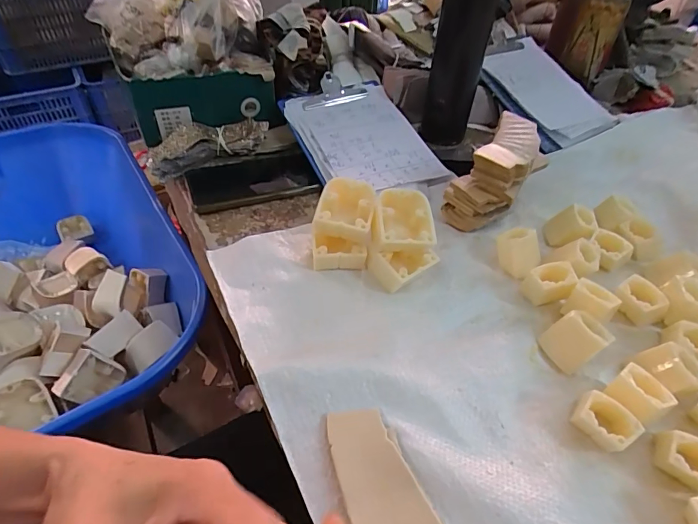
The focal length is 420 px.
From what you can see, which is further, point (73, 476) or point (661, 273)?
point (661, 273)

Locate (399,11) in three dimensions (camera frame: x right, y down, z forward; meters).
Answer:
(0.085, -0.427, 0.721)

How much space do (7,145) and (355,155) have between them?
610 millimetres

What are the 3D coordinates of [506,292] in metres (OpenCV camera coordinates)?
(0.151, 0.030, 0.406)

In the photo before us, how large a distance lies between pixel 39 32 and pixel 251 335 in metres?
1.76

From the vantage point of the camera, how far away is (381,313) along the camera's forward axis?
0.37 metres

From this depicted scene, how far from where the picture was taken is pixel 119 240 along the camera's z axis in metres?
0.79

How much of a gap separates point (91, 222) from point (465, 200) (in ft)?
2.24

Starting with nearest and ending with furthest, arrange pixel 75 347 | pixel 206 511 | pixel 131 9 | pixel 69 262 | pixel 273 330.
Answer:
pixel 206 511 → pixel 273 330 → pixel 75 347 → pixel 131 9 → pixel 69 262

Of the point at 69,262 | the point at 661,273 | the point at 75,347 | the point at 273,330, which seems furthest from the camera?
the point at 69,262

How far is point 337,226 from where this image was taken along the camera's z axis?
378 mm

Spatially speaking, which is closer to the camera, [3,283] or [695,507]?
[695,507]

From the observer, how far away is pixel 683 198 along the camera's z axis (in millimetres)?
516

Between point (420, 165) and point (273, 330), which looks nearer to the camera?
point (273, 330)

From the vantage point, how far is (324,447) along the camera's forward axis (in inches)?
11.49

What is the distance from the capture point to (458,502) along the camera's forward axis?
10.53 inches

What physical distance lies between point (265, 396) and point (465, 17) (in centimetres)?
49.9

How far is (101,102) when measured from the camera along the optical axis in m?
1.52

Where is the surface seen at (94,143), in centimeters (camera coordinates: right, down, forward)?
(-44.1, -20.5, 73.3)

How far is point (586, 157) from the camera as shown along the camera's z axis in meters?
0.57

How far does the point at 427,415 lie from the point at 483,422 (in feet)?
0.14

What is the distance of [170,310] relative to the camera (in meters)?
0.57

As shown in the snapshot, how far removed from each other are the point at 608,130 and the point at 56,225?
0.92m
